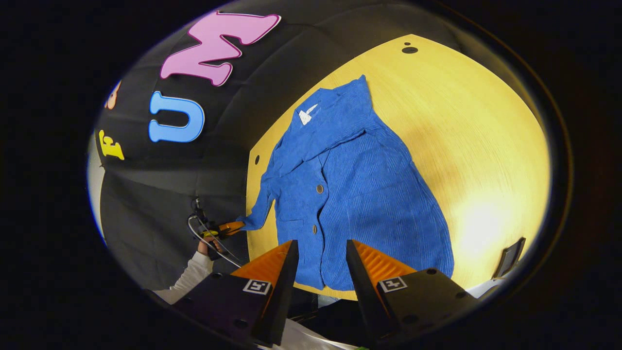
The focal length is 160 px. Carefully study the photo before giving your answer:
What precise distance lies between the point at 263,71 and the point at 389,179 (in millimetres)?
571

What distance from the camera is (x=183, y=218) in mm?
735

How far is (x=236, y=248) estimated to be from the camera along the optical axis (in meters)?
1.02

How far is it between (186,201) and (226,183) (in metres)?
0.32

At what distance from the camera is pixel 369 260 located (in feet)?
0.32

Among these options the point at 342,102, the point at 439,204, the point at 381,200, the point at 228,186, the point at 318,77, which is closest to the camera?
the point at 439,204

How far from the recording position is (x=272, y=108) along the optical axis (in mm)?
626

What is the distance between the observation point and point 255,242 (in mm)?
637

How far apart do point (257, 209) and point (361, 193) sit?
50.6 centimetres

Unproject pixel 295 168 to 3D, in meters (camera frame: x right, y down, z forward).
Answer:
(-0.051, -0.037, 0.485)

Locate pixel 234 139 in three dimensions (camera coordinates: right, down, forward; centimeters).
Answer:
(-42.8, -24.8, 76.1)

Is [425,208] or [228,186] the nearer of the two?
[425,208]

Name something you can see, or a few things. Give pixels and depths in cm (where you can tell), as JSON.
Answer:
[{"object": "white sleeve", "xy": [194, 271]}, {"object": "yellow wooden table", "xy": [476, 146]}, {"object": "blue corduroy jacket", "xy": [359, 194], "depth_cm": 28.7}]

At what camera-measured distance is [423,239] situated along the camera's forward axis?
0.573ft

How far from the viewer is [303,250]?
0.36 meters

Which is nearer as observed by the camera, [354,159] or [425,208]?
[425,208]

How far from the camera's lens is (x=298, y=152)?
1.604ft

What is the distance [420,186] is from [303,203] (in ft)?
0.95
